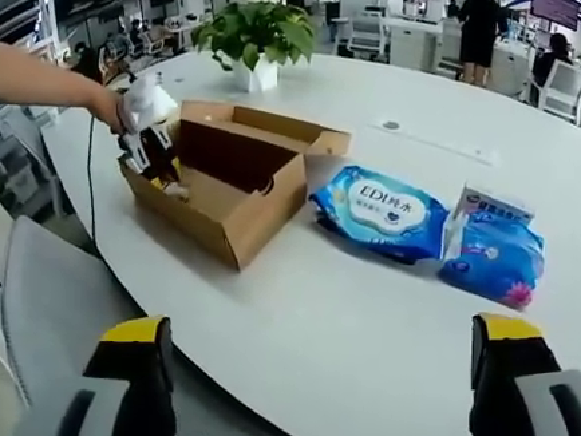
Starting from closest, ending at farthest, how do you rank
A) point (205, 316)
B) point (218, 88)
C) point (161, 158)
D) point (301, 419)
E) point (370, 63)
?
point (301, 419) → point (205, 316) → point (161, 158) → point (218, 88) → point (370, 63)

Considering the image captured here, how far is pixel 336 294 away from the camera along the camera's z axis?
315 mm

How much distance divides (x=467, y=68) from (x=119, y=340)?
300.5cm

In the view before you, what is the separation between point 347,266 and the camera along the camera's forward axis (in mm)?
342

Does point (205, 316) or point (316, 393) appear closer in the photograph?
point (316, 393)

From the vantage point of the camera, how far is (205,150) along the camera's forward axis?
504 mm

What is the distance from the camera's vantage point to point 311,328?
0.947ft

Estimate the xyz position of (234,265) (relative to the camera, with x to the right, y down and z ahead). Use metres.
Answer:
(-0.071, 0.060, 0.349)

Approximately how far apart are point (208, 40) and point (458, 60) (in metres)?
2.829

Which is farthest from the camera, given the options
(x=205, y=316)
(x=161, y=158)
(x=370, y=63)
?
(x=370, y=63)

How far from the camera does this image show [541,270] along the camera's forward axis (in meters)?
0.229

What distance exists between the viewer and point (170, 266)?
14.29 inches

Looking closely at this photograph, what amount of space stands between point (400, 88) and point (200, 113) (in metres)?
0.625

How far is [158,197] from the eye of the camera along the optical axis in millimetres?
383

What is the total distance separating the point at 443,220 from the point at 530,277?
14.2cm

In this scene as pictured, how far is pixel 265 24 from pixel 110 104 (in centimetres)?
52.4

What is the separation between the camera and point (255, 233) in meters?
0.344

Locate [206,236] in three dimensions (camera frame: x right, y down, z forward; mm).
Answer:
(-105, 23, 341)

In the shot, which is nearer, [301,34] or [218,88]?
[301,34]

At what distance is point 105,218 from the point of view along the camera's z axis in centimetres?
44.6

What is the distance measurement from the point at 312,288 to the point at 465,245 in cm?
19.1

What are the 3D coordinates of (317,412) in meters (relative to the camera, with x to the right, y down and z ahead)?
(0.020, 0.187, 0.221)

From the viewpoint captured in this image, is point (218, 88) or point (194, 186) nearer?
point (194, 186)
